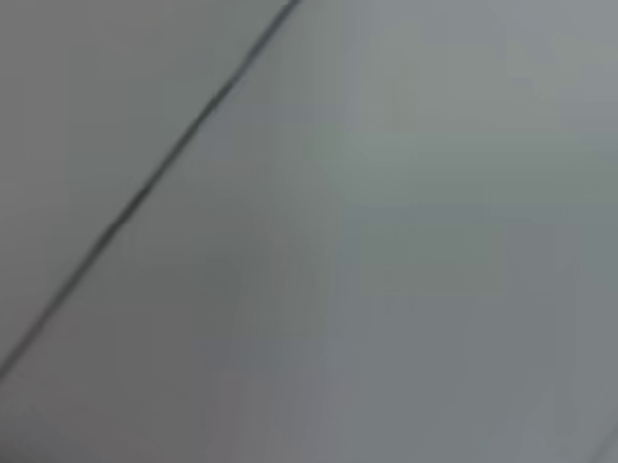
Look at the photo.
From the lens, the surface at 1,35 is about 88 cm away.
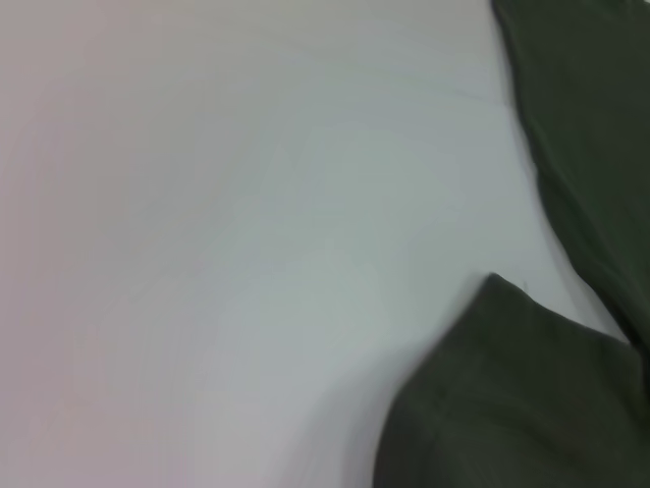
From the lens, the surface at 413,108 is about 39 cm away.
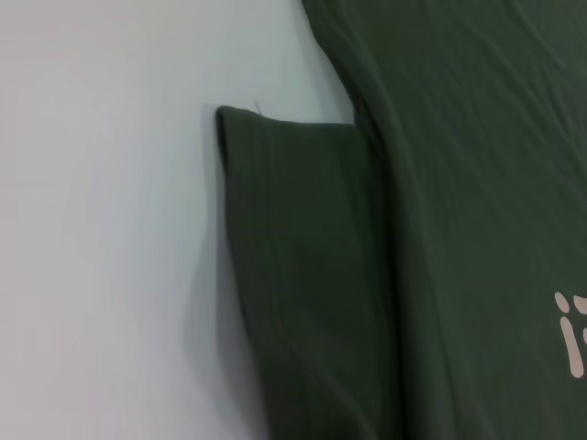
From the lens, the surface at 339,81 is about 30 cm away.
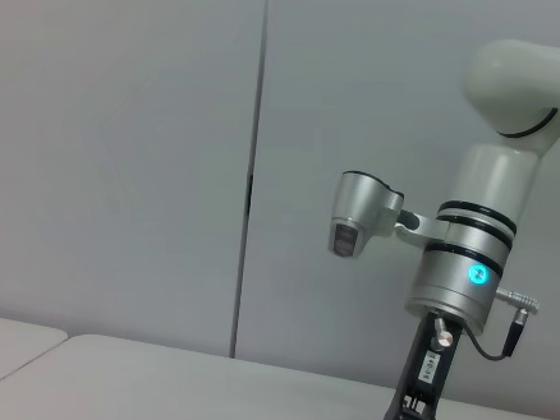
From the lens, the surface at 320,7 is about 81 cm away.
